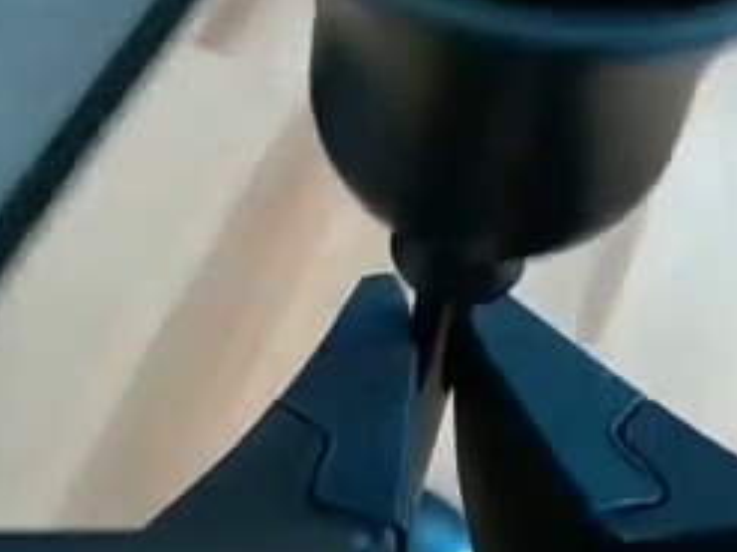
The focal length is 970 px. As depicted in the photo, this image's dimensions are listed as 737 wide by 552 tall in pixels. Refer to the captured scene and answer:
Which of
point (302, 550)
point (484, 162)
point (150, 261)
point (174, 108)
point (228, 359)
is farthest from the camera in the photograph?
point (174, 108)

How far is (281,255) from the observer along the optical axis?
1.037 ft

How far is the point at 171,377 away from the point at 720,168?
0.182 metres

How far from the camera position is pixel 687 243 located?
0.292 metres

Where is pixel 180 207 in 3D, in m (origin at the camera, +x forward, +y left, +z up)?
(0.333, 0.065, 0.024)

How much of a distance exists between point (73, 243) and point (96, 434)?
7.2 centimetres

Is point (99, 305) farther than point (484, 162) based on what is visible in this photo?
Yes

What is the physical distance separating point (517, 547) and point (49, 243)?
0.935 ft

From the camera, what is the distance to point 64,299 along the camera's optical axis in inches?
12.73

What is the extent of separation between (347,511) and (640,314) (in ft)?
0.775

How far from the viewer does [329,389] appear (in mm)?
78

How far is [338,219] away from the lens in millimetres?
319

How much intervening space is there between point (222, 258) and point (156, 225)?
0.029 meters

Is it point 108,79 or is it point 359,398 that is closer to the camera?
point 359,398

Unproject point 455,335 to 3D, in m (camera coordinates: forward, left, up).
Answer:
(0.097, -0.008, -0.006)

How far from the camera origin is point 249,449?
0.069 m

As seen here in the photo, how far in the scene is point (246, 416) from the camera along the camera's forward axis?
11.49 inches

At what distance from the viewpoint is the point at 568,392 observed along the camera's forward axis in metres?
0.079

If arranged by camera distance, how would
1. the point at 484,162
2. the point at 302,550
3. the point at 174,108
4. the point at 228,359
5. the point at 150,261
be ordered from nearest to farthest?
the point at 302,550 < the point at 484,162 < the point at 228,359 < the point at 150,261 < the point at 174,108

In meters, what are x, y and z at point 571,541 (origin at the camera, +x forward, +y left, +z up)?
(0.069, -0.014, -0.018)

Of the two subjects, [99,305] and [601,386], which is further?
[99,305]

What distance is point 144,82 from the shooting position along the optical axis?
0.366 metres

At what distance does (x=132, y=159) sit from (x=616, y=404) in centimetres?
29.5
